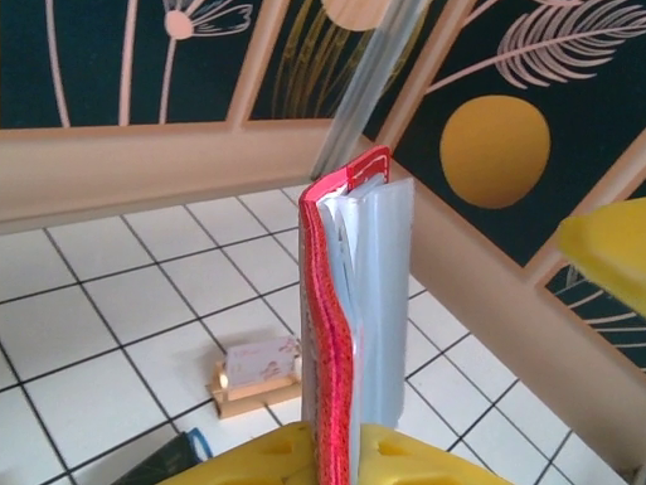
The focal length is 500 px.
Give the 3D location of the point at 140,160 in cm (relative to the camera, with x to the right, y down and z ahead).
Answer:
(-25.4, -11.3, 69.5)

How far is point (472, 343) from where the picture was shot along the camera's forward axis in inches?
30.65

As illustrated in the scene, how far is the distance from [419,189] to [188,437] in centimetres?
60.8

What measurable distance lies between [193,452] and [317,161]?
26.49 inches

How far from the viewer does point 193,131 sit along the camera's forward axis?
73.0 cm

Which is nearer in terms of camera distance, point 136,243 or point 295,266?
point 136,243

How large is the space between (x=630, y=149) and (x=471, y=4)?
0.318 meters

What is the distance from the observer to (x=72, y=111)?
0.583 m

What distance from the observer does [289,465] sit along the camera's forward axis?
0.237 ft

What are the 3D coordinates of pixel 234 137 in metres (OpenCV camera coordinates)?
(-0.139, -0.164, 0.794)

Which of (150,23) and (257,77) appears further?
(257,77)

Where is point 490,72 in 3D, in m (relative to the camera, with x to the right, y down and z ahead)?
(0.256, -0.260, 0.774)

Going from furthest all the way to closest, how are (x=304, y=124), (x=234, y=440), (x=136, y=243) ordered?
(x=304, y=124) → (x=136, y=243) → (x=234, y=440)

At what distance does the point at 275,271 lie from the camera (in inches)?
28.42

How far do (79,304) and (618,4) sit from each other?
75.4cm

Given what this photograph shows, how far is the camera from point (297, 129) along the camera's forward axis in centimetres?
88.7

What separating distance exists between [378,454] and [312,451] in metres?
0.010

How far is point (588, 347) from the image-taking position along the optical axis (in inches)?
29.41

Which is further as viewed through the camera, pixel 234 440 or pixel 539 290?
pixel 539 290

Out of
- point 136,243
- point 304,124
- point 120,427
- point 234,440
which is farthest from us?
point 304,124

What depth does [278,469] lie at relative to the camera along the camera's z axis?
0.071 meters

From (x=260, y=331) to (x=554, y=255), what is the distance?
463 millimetres

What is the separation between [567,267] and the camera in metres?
0.749
